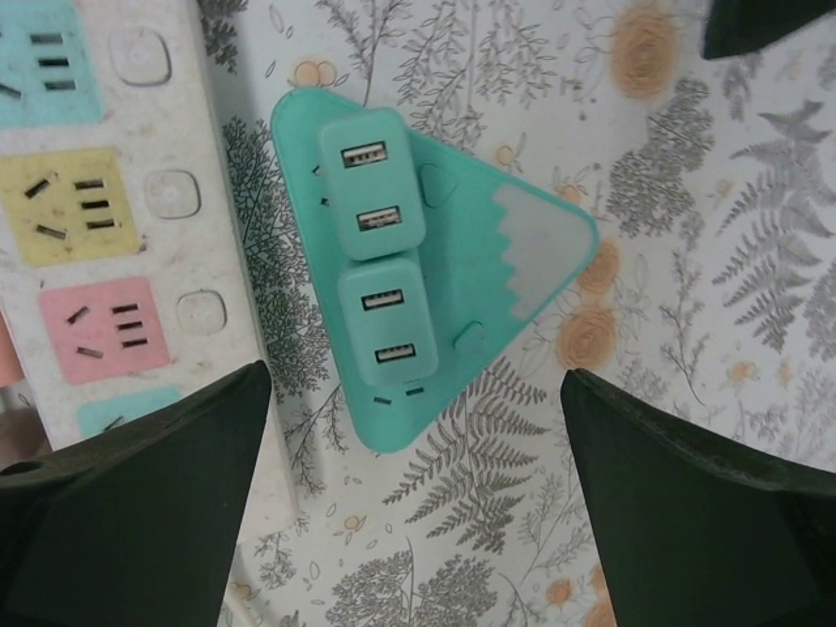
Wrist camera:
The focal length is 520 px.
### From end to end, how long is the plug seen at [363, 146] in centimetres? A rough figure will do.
About 4 cm.

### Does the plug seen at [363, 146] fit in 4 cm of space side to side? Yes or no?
Yes.

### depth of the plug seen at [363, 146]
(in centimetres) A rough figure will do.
About 14 cm.

